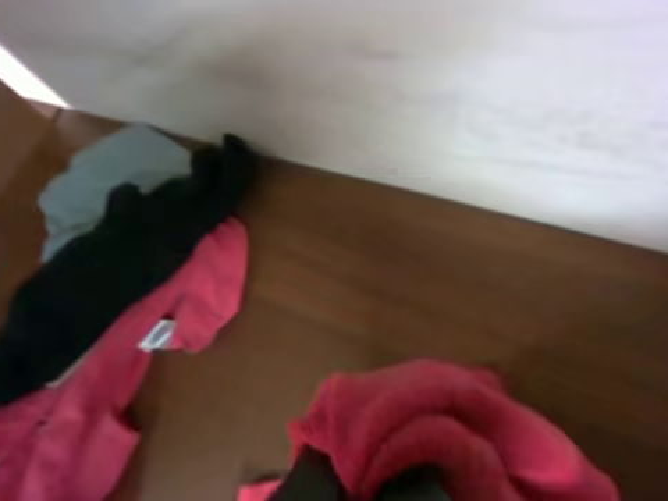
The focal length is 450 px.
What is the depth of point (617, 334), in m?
0.36
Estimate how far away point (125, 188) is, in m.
0.49
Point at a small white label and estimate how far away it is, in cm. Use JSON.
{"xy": [156, 341], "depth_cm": 43.1}
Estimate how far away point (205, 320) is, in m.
0.42
